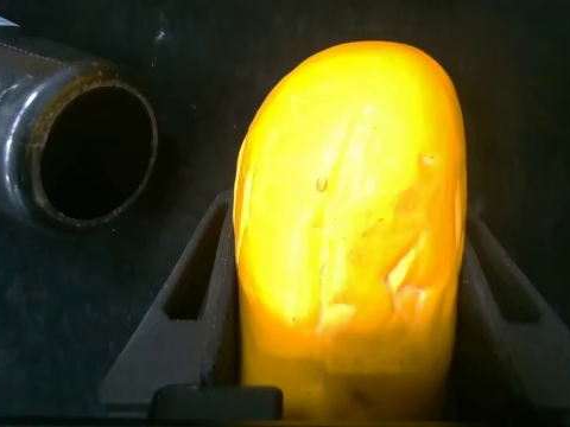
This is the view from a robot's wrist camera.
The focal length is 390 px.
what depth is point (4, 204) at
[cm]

8.6

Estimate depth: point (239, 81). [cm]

11.9

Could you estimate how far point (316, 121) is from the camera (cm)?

9.1

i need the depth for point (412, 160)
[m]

0.084

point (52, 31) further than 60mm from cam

Yep.

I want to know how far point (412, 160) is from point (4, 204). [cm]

8.9

